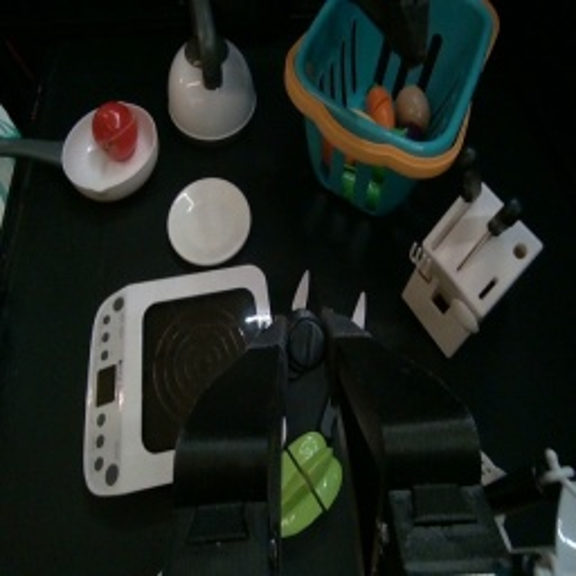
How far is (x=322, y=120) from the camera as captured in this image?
0.34 meters

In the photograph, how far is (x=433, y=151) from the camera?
31.4 cm

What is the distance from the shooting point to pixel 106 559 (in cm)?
28.4

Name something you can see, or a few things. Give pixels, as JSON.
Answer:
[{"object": "white scale", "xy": [181, 383]}, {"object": "sharpener", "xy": [300, 338]}, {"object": "white knife block", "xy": [462, 282]}, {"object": "white plate", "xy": [208, 219]}]
